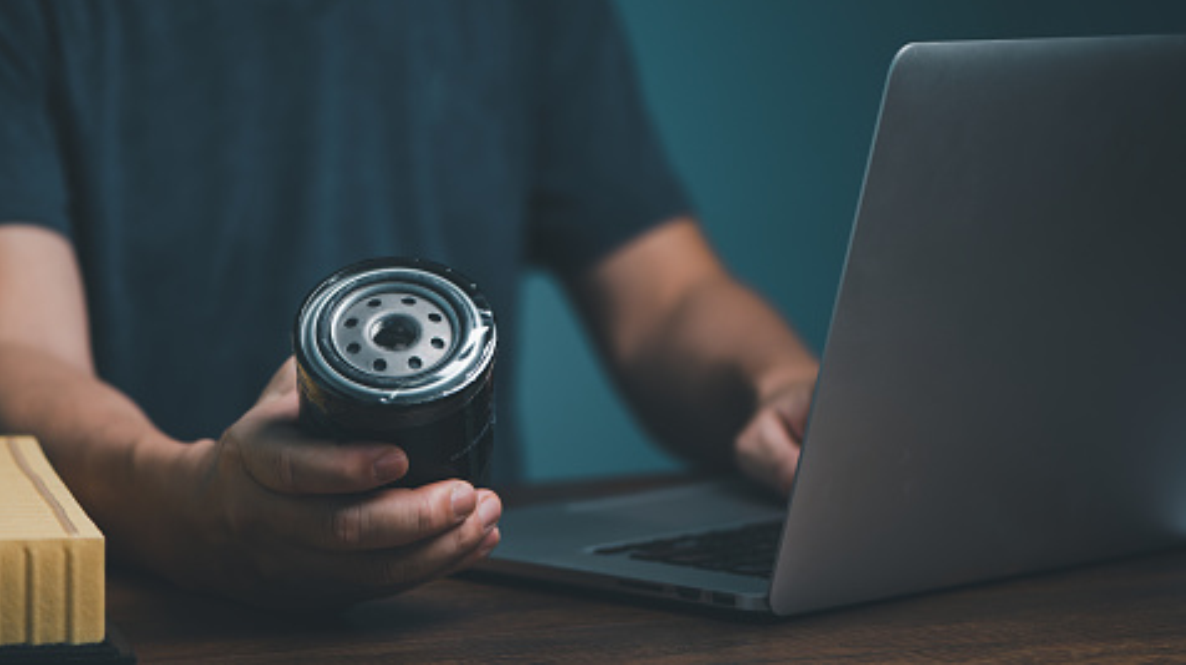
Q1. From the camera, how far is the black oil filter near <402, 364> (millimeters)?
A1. ~898 mm.

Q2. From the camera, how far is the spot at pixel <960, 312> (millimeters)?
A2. ~985 mm.

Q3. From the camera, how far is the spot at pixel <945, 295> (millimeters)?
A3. ~976 mm.

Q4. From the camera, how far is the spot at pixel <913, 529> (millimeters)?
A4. ~1017 mm.

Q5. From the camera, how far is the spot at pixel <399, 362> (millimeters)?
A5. ~898 mm.

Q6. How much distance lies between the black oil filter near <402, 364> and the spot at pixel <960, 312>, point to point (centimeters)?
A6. ~23.4 cm.

